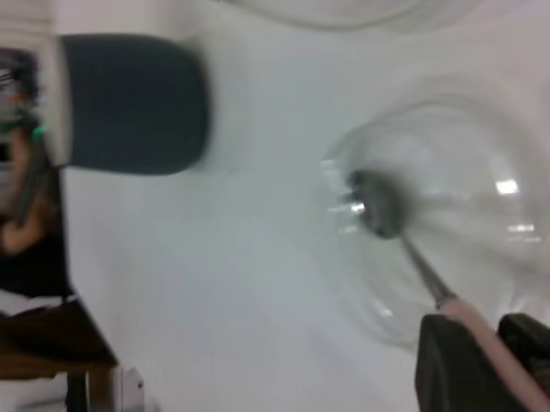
Looking through the camera, the lid seen at (447, 215) is about 17 cm away.
Seen from the camera, of the spot at pixel (286, 80) and the spot at pixel (183, 28) the further one is the spot at pixel (183, 28).
Out of the spot at pixel (216, 149) and the spot at pixel (270, 121), closest to the camera is the spot at pixel (270, 121).
Measured from the camera, the spot at pixel (111, 133) is 31 cm away.
Relative to the camera, the spot at pixel (287, 170) sits at a depth of 25 cm.
The camera's distance to the spot at pixel (61, 281) comes out to 190 cm.
